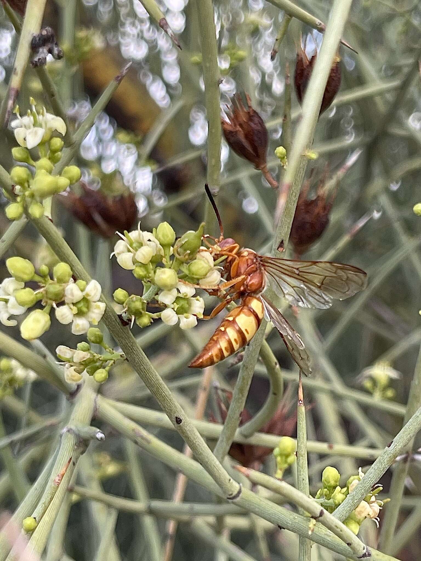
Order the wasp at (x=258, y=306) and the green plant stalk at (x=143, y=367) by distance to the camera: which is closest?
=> green plant stalk
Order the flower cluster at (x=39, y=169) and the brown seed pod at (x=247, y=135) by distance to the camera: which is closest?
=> flower cluster
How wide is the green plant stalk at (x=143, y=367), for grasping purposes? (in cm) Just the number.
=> 0.2
